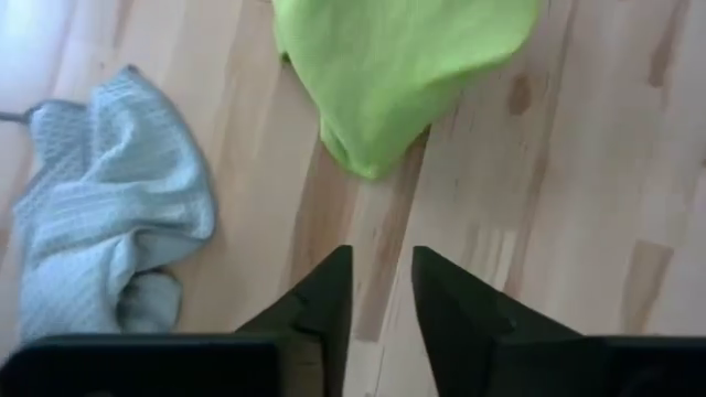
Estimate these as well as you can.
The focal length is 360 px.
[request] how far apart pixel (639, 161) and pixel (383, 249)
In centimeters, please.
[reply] around 22.1 cm
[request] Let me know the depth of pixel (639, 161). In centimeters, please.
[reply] around 28.8 cm
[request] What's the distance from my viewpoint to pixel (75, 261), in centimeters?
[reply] around 24.3 cm
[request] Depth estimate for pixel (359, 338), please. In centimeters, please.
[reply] around 28.6 cm
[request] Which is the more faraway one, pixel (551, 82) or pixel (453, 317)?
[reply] pixel (551, 82)
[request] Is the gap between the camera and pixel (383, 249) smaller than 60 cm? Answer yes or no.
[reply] yes
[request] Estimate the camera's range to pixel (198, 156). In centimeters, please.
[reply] around 28.8 cm
